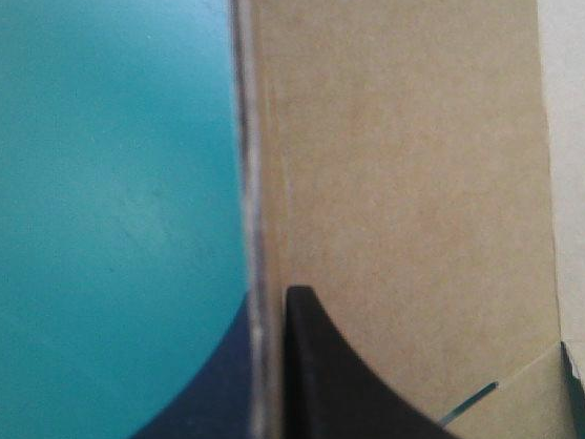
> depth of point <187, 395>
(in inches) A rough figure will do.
Roughly 3 in.
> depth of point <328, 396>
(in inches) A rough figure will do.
Roughly 3 in.
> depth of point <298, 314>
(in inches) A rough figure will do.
Roughly 4 in.
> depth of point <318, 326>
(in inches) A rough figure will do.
Roughly 4 in.
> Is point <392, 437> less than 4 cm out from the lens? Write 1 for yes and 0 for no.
0
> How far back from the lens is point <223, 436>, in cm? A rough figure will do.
Roughly 7 cm.
